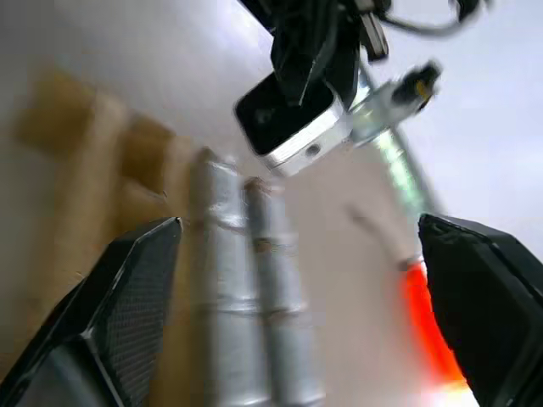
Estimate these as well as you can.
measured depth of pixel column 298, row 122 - 5.8 in
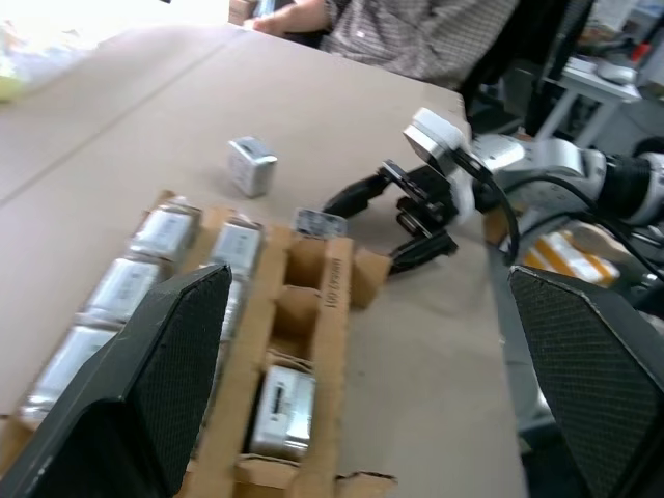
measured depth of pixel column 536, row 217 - 15.8 in
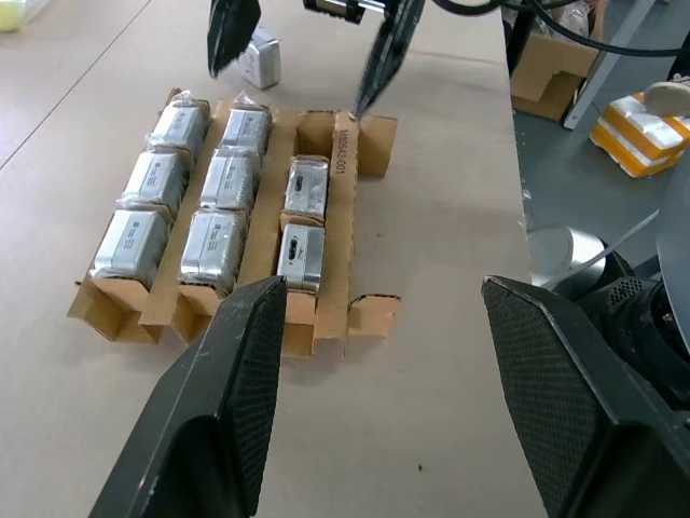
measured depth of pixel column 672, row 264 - 10.3 in
